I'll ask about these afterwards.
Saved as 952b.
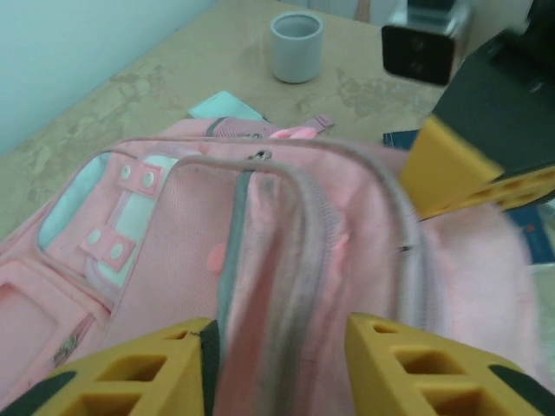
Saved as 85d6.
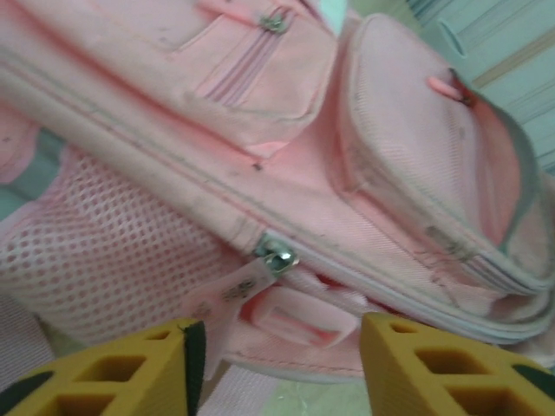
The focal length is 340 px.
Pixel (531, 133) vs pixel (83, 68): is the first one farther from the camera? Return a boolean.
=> True
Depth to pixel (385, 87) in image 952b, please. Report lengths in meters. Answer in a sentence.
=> Seen from the camera, pixel (385, 87) in image 952b lies at a depth of 0.501 m.
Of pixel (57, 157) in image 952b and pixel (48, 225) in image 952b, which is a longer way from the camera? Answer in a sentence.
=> Comparing pixel (48, 225) in image 952b and pixel (57, 157) in image 952b, the more distant object is pixel (57, 157) in image 952b.
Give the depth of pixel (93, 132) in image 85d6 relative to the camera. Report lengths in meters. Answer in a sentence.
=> Relative to the camera, pixel (93, 132) in image 85d6 sits at a depth of 0.104 m.
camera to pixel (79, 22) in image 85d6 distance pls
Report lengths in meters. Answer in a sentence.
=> From where the picture was taken, pixel (79, 22) in image 85d6 is about 0.109 m away.
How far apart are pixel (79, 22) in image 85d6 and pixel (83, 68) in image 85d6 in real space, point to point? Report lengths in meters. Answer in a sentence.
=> The segment joining pixel (79, 22) in image 85d6 and pixel (83, 68) in image 85d6 has a length of 0.014 m.
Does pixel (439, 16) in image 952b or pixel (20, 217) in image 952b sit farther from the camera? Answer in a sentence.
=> Between pixel (439, 16) in image 952b and pixel (20, 217) in image 952b, the greater distance from the camera belongs to pixel (20, 217) in image 952b.
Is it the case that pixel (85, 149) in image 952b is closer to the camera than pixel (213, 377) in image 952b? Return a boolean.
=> False
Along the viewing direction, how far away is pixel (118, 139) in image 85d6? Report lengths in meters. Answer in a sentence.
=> The estimated depth of pixel (118, 139) in image 85d6 from the camera is 0.106 m.
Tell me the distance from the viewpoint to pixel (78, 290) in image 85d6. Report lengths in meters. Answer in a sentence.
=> From the look of it, pixel (78, 290) in image 85d6 is 0.104 m from the camera.
